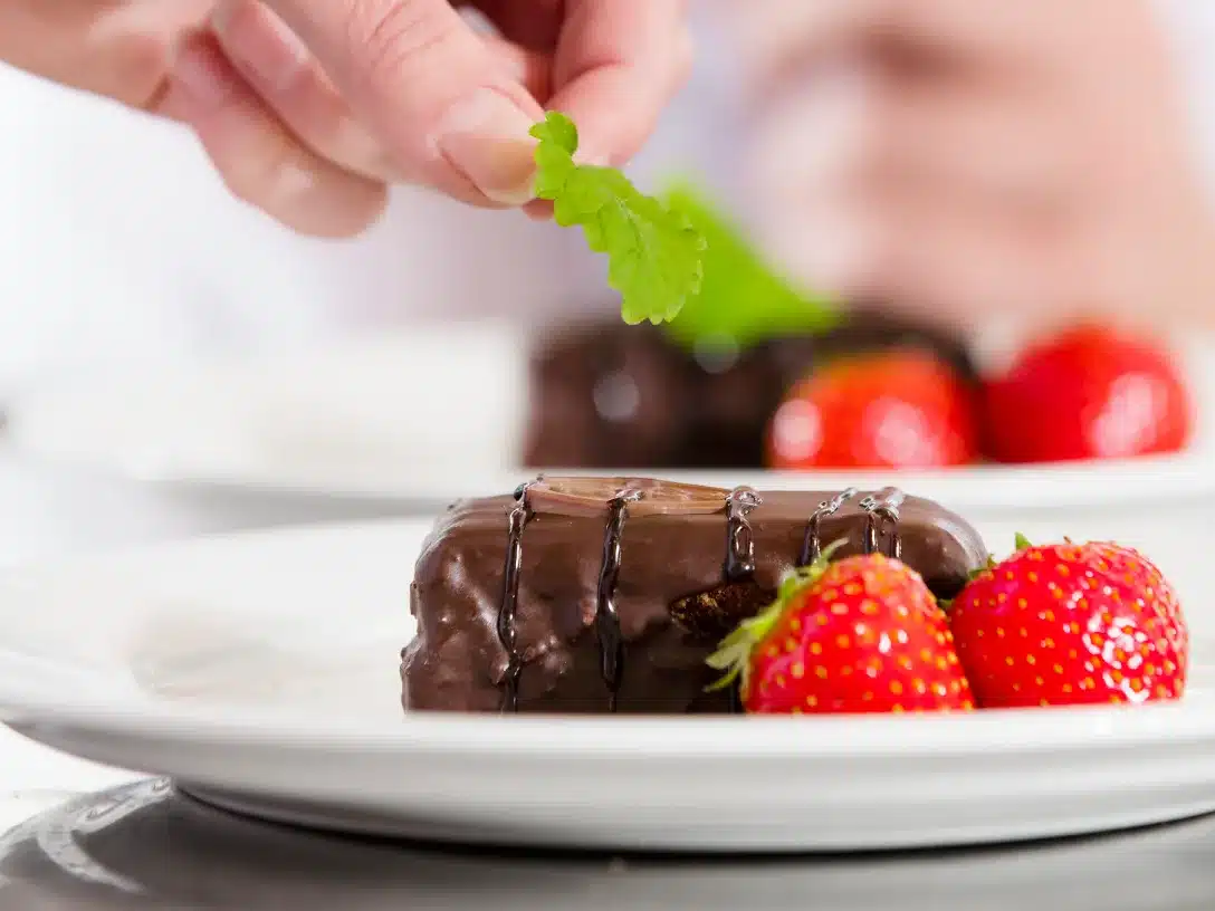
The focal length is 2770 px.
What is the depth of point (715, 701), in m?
0.42
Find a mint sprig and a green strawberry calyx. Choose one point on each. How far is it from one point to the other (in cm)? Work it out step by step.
Mint sprig: pixel (619, 227), depth: about 39.9 cm
Green strawberry calyx: pixel (765, 621), depth: about 38.6 cm
Difference in the image plane: about 6.0 cm
Depth difference = 39.9 - 38.6 = 1.3 cm
Straight-line distance = sqrt(difference in the image plane^2 + depth difference^2) = sqrt(6.0^2 + 1.3^2) = 6.1 cm
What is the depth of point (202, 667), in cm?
44.1
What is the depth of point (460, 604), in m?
0.42
